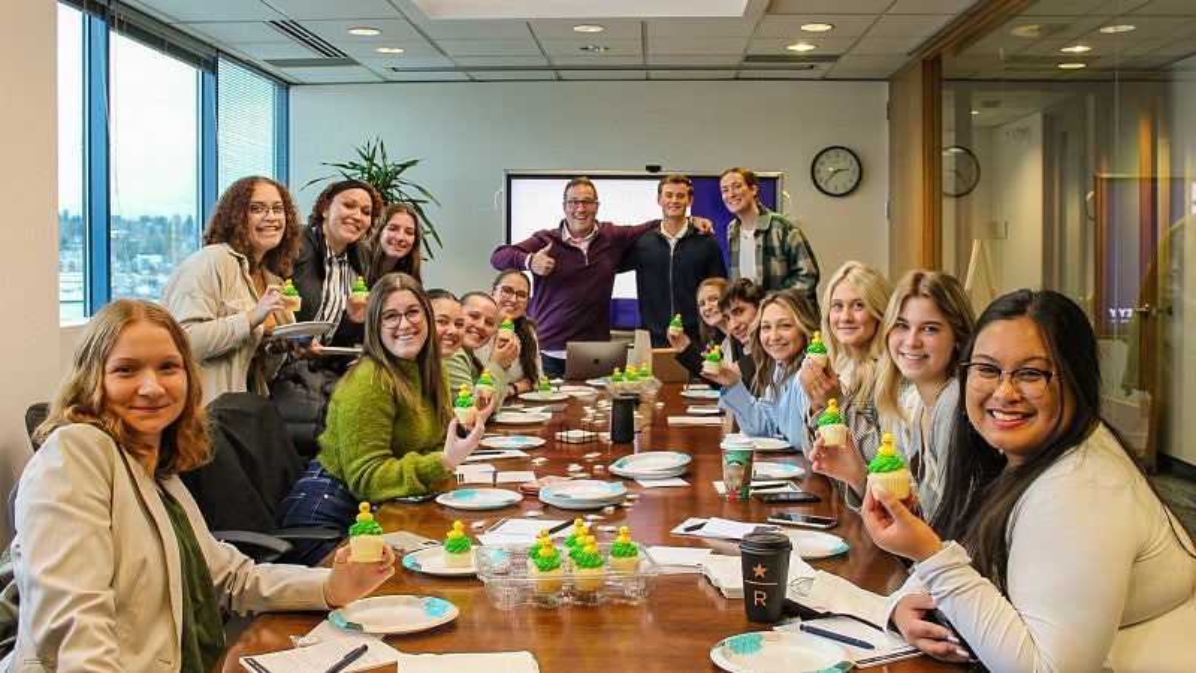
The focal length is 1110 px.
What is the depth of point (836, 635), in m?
1.777
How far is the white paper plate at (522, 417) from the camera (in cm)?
432.8
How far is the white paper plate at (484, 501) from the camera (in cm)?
276.2
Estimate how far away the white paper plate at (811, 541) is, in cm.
231.2
